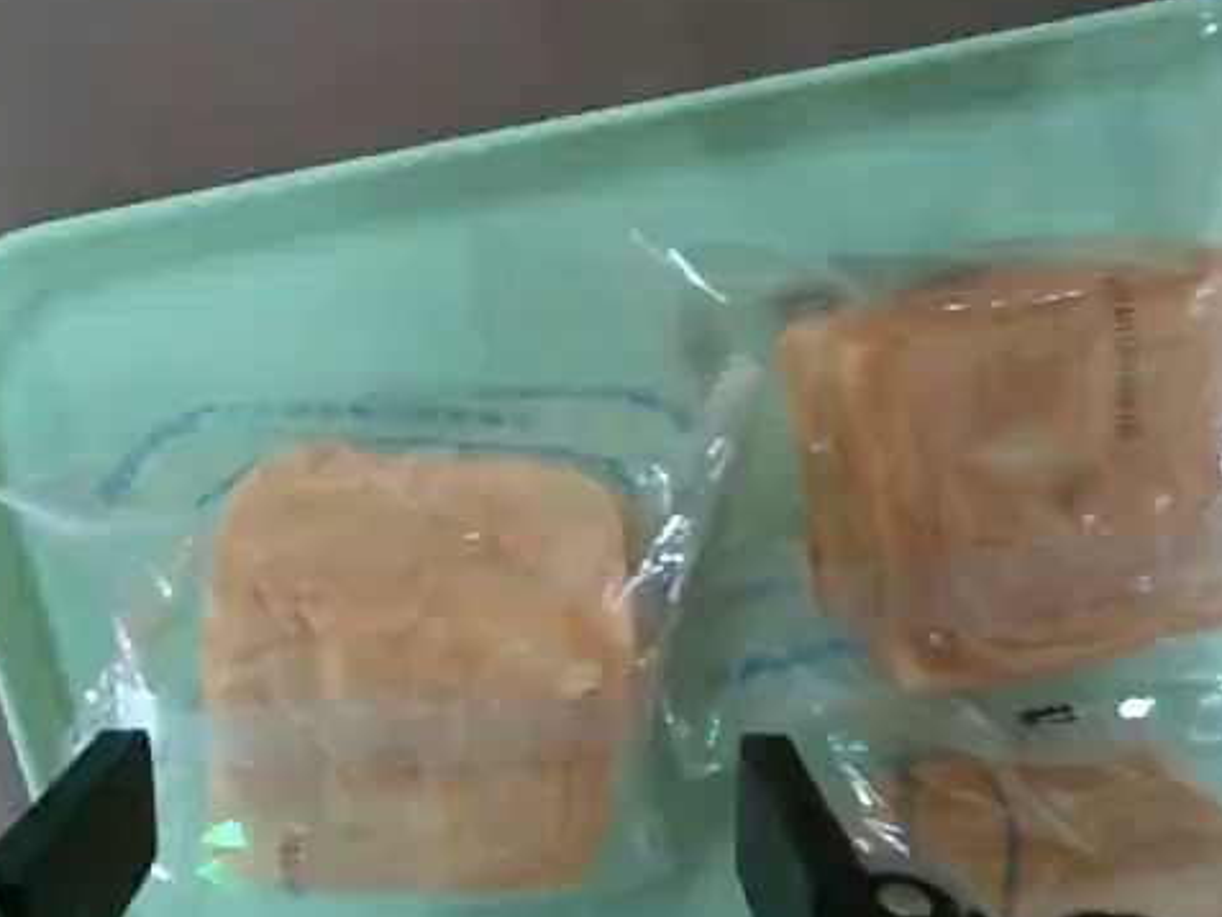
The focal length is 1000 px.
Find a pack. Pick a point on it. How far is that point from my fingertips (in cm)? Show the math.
Where the fingertips would meet: at (451, 749), depth: about 15.6 cm
Pack: at (411, 669), depth: about 17.2 cm
Ahead = object depth - fingertip depth = 17.2 - 15.6 = 1.6 cm
Right of the fingertips: about -0.8 cm
Down from the fingertips: about -0.8 cm
Distance = sqrt(ahead^2 + right^2 + down^2) = sqrt(1.6^2 + (-0.8)^2 + (-0.8)^2) = 2.0 cm
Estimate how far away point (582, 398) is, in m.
0.210
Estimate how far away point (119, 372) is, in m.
0.205
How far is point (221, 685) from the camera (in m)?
0.176
